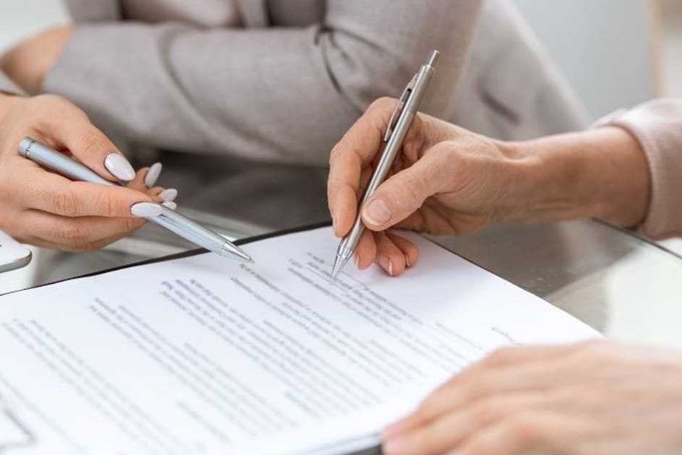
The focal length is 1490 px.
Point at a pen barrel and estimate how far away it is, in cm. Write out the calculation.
Location: (390, 150)
Edges: (342, 255), (436, 50)
Size in pixels = √((436 - 342)² + (255 - 50)²) = 226 px
Physical size ≈ 11.1 cm
Depth = focal length × physical size / size in pixels = 1490 × 11.1 / 226 = 73.2 cm
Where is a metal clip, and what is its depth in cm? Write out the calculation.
Location: (399, 109)
Edges: (384, 141), (416, 74)
Size in pixels = √((416 - 384)² + (141 - 74)²) = 74 px
Physical size ≈ 3.7 cm
Depth = focal length × physical size / size in pixels = 1490 × 3.7 / 74 = 74.5 cm
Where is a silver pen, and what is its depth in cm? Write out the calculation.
Location: (163, 219)
Edges: (20, 144), (252, 261)
Size in pixels = √((252 - 20)² + (261 - 144)²) = 260 px
Physical size ≈ 12.6 cm
Depth = focal length × physical size / size in pixels = 1490 × 12.6 / 260 = 72.2 cm
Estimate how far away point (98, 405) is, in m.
0.607
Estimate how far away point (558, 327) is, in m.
0.666
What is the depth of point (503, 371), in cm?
60.0
